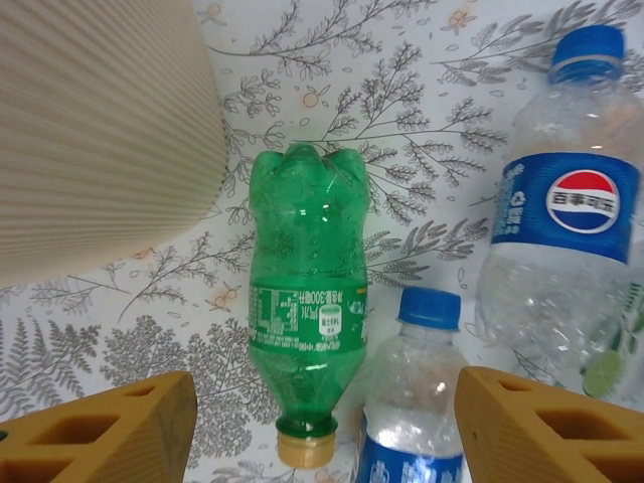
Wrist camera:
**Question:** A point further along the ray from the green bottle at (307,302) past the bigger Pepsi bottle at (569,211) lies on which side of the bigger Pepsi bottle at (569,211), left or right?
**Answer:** Right

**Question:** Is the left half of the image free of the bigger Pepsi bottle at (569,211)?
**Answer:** Yes

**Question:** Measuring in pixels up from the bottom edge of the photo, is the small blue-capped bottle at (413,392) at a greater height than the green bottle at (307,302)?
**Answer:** No

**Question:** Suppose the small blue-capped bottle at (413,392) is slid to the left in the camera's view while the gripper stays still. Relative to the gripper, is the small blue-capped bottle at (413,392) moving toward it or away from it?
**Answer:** Toward it

